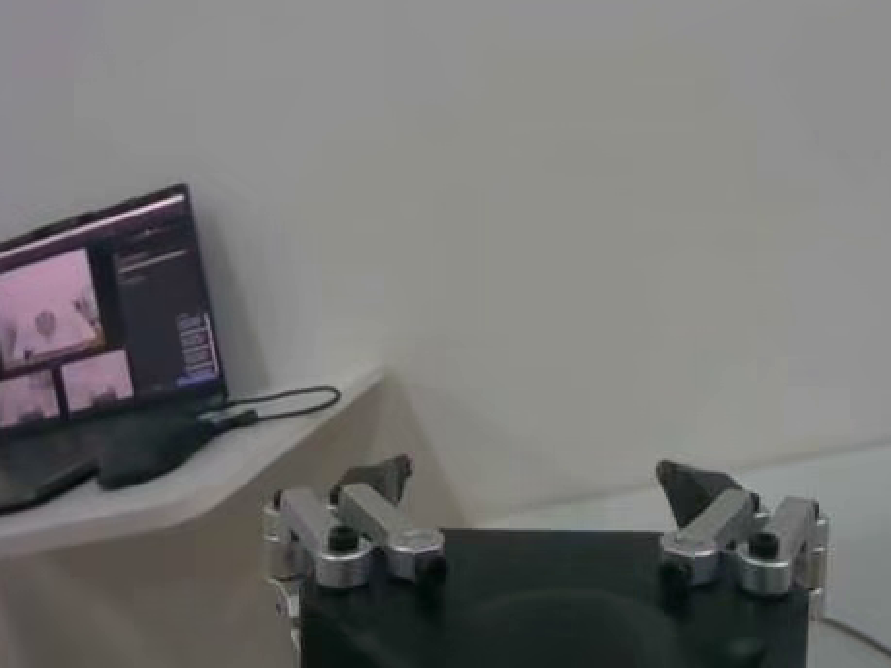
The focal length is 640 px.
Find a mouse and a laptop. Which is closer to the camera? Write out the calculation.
Mouse: pixel (148, 451), depth ≈ 48.1 cm
Laptop: pixel (84, 301), depth ≈ 76.1 cm
Compare the depths: 48.1 < 76.1
Answer: mouse
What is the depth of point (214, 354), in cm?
72.5
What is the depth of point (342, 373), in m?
0.750
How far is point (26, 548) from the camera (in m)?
0.437
